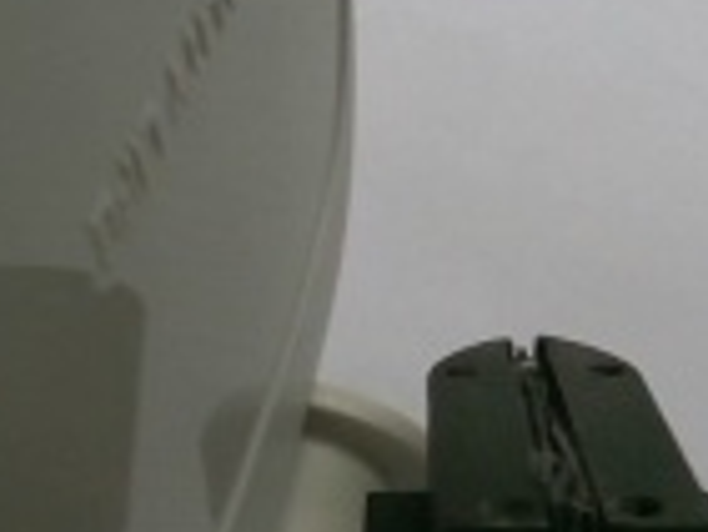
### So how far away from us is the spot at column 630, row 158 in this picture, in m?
About 0.261 m

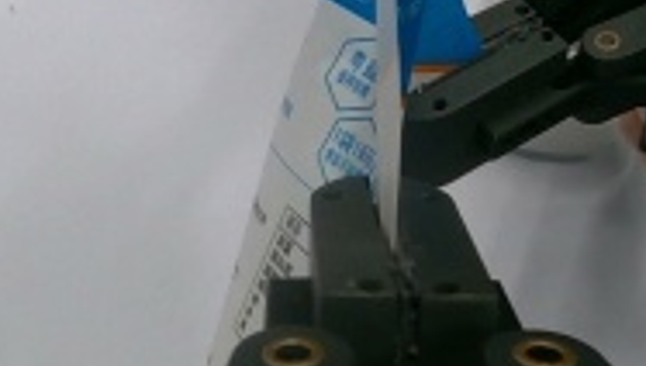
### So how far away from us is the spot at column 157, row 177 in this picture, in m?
About 0.300 m

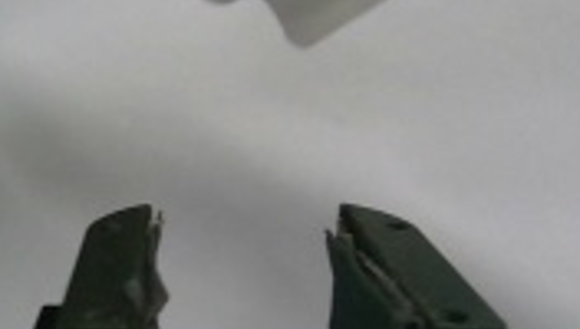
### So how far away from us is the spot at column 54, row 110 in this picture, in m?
About 0.263 m

